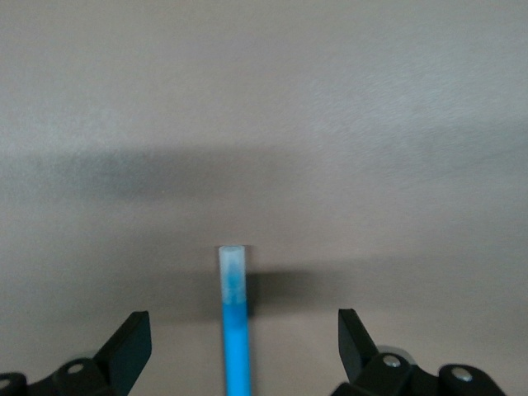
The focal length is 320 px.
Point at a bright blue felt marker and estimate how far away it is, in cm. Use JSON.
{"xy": [232, 255], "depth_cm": 19.9}
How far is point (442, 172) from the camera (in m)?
0.193
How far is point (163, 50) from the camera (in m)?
0.186
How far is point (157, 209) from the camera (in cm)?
20.2
